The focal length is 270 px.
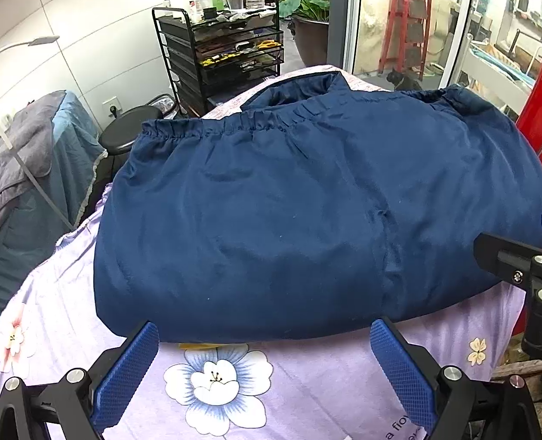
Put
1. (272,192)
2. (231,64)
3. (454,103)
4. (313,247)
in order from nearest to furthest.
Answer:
1. (313,247)
2. (272,192)
3. (454,103)
4. (231,64)

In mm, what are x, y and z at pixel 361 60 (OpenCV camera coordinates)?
(664, -1183, 1581)

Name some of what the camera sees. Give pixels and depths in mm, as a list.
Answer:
- large navy blue garment (309, 221): 201 mm
- lilac flowered sheet (223, 427): 235 mm

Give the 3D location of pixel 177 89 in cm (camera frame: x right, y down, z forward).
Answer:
(-45.3, -65.6, 113.0)

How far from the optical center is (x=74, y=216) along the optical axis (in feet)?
2.553

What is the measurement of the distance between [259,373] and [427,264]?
0.718ft

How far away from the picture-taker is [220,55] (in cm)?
73.6

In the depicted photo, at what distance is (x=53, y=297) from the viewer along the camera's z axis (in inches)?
13.04

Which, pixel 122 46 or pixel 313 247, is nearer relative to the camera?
pixel 313 247

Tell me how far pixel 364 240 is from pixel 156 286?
0.562 ft

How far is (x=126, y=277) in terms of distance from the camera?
21.1cm

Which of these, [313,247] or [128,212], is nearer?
[313,247]

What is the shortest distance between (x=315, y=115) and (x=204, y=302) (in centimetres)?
21.7

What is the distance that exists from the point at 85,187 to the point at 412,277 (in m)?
1.021

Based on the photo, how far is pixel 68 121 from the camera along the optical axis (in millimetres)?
636

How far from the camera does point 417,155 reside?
0.209 metres

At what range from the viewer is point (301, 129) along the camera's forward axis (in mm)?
264

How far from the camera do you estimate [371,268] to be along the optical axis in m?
0.182
